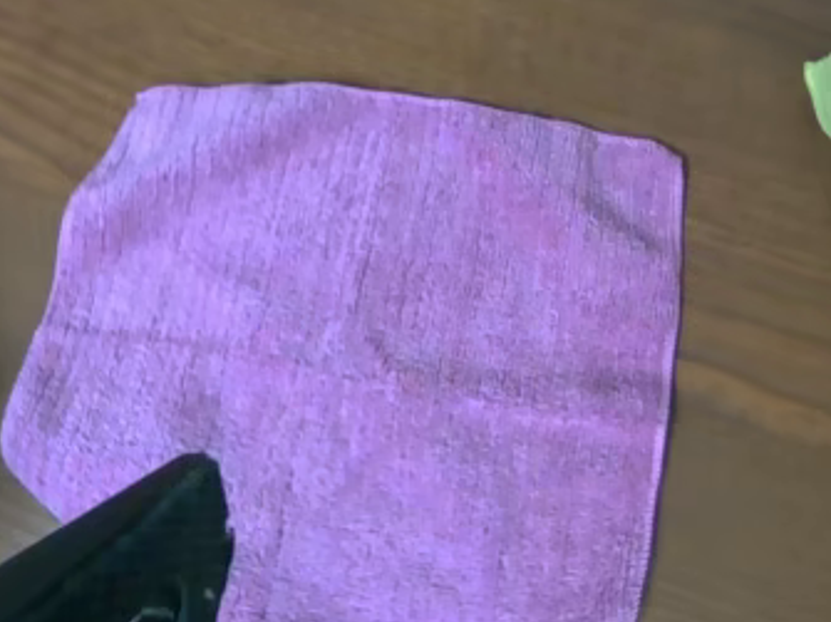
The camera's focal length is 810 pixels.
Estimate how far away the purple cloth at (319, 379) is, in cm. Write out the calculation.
Actual size ≈ 31.1 cm
Endpoints: (32, 342), (667, 425)
Size in the image = √((667 - 32)² + (425 - 342)²) = 640 px
Distance = focal length × actual size / size in the image = 810 × 31.1 / 640 = 39.4 cm
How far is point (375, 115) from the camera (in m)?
0.418
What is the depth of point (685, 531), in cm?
36.5
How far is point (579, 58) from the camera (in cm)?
42.4
